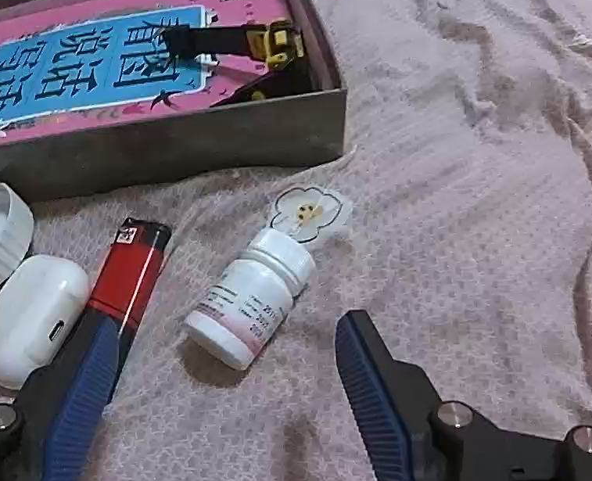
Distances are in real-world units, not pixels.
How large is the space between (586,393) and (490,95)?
176mm

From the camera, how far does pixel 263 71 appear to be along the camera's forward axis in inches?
9.91

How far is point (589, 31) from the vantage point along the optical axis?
0.298m

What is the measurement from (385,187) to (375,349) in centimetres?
11.2

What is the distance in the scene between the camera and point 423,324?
167 mm

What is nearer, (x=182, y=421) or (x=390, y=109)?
(x=182, y=421)

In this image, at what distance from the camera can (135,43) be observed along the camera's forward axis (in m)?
0.278

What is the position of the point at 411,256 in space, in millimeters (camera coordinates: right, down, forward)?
(44, 6, 181)

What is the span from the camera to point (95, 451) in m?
0.141

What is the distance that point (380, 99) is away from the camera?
0.244m

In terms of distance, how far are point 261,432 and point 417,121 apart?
6.60 inches

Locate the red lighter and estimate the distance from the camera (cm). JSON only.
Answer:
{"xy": [130, 273], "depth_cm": 18.2}

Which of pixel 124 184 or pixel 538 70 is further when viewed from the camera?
pixel 538 70

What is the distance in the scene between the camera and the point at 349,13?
30.9 centimetres

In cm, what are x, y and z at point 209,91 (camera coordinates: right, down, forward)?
(-4.4, -7.8, 24.1)

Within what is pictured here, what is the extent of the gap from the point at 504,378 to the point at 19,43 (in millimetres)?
371

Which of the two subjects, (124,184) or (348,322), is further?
(124,184)

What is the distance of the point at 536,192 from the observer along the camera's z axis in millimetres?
204
